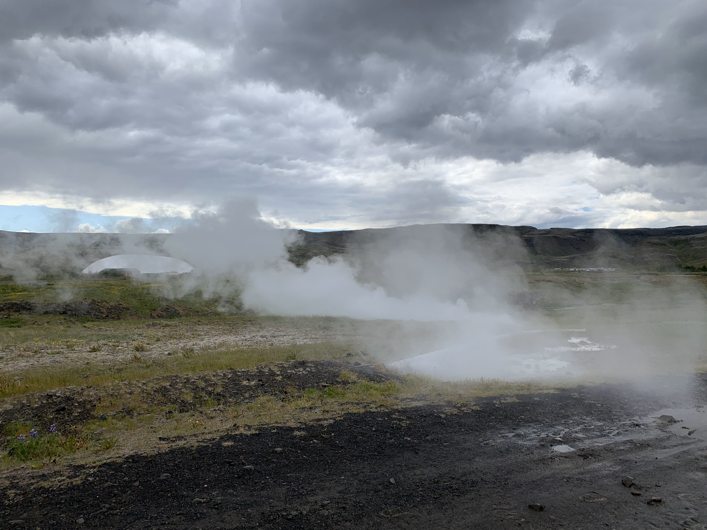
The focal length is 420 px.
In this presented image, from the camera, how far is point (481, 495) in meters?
6.39

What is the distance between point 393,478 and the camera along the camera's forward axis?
22.8 feet

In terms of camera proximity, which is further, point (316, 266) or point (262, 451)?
point (316, 266)

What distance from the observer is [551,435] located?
9117mm

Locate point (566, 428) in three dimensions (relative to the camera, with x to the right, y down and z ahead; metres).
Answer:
(4.82, 3.71, 9.61)

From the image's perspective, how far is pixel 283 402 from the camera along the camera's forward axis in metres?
11.8

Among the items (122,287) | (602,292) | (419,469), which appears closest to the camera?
(419,469)

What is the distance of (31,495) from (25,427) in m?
4.35

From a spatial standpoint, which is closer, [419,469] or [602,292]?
[419,469]

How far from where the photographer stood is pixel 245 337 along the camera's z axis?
25891 millimetres

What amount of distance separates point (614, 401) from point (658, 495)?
601 cm

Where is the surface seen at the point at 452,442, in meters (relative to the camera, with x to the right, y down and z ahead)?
(1.99, 3.60, 8.58)

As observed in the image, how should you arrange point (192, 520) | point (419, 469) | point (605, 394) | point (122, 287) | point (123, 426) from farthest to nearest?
point (122, 287) → point (605, 394) → point (123, 426) → point (419, 469) → point (192, 520)

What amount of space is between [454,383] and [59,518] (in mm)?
11160

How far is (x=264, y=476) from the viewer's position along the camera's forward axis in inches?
274

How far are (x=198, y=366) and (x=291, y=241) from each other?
90.5 feet

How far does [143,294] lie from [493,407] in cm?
3690

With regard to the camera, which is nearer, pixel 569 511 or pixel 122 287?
pixel 569 511

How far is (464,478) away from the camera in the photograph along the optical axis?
6.95 meters

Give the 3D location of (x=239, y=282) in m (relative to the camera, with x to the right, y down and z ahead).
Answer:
(-11.34, 1.78, 42.16)

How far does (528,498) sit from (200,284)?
40557mm

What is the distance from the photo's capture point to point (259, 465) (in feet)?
24.2

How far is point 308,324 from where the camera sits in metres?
31.8
